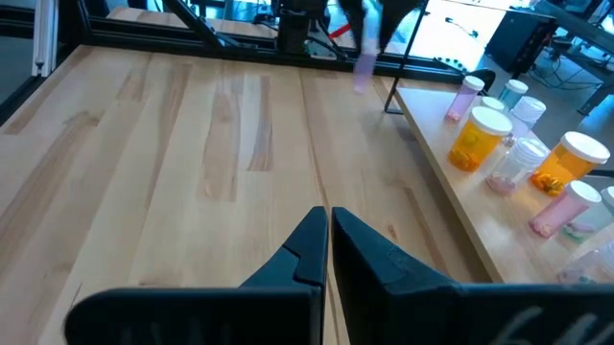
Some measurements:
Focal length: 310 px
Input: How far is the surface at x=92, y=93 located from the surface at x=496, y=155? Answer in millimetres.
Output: 556 mm
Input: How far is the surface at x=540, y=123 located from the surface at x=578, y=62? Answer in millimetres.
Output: 1241 mm
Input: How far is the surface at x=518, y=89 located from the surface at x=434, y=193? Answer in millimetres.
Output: 192 mm
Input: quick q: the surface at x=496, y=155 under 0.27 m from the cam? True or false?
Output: False
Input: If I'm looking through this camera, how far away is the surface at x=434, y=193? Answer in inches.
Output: 15.8 in
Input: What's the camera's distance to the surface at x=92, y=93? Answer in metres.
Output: 0.432 m
